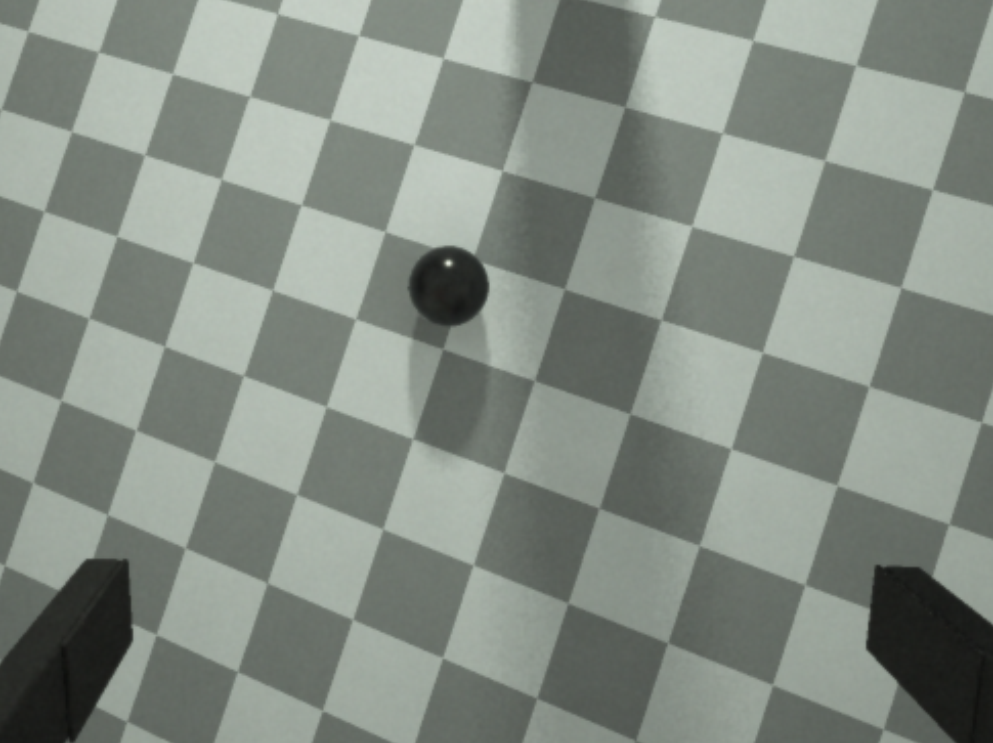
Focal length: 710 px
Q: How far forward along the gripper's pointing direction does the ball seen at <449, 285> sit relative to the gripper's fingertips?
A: 0.257 m
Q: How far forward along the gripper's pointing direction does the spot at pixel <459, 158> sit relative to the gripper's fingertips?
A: 0.315 m
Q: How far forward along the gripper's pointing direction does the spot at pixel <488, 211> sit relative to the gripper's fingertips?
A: 0.305 m
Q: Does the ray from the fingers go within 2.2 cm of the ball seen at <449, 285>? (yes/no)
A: Yes
